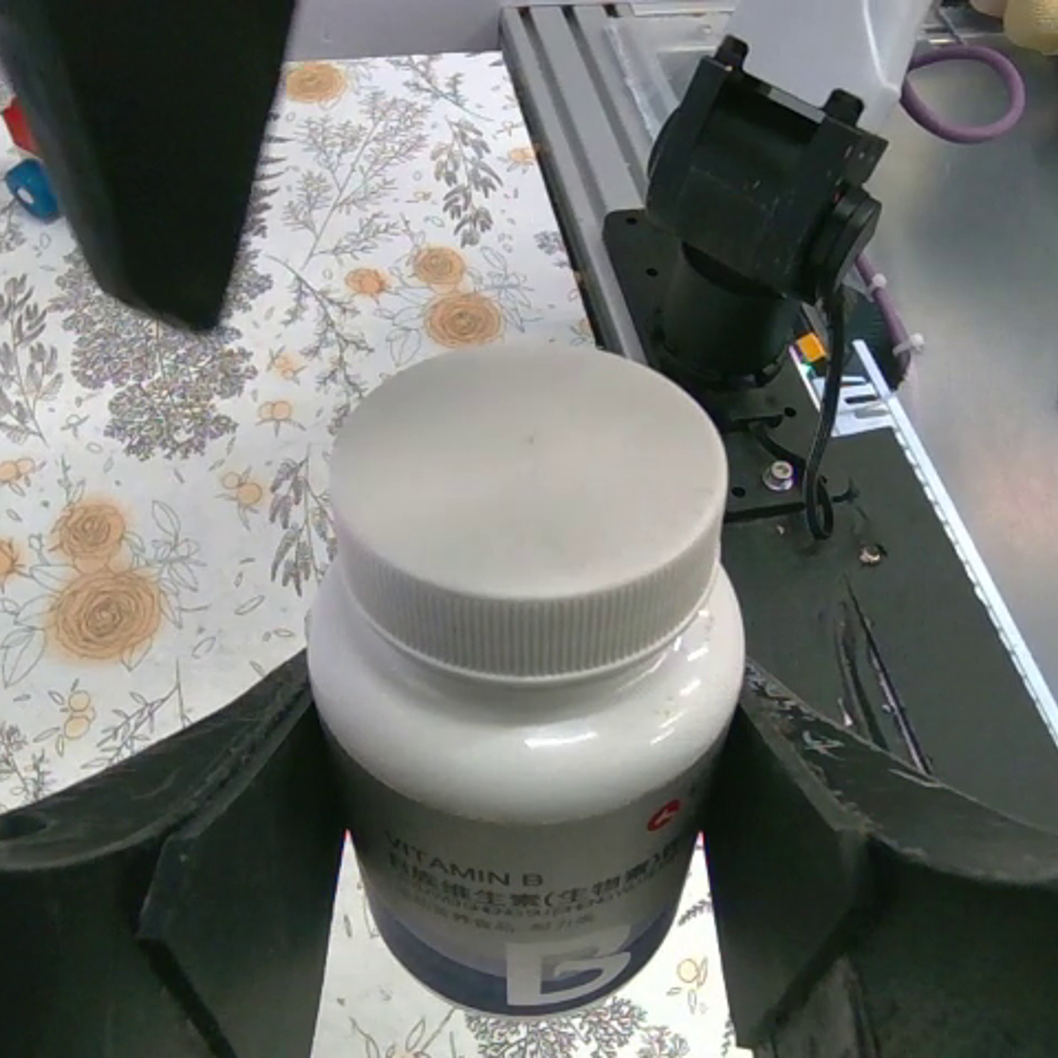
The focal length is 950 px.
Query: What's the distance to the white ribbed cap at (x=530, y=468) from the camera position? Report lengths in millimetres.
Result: 90 millimetres
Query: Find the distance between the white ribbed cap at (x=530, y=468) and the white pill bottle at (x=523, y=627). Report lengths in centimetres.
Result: 1.7 centimetres
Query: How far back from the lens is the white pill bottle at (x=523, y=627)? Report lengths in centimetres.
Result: 8.2 centimetres
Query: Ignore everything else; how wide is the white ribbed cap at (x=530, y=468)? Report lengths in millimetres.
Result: 35 millimetres
